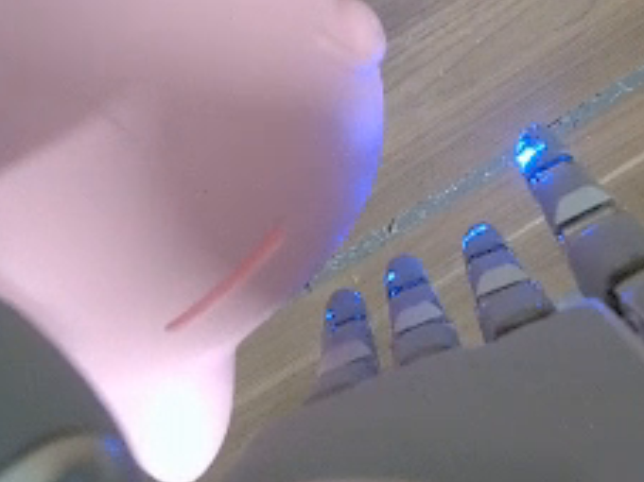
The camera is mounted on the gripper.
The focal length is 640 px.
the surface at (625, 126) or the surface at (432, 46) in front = the surface at (432, 46)
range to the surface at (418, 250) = 41.0cm
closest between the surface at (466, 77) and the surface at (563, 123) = the surface at (466, 77)
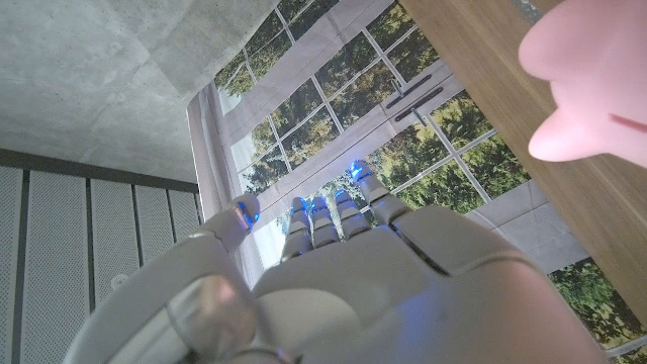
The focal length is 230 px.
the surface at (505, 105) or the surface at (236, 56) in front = the surface at (505, 105)
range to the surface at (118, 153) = 119.8cm
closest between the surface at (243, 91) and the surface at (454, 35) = the surface at (454, 35)
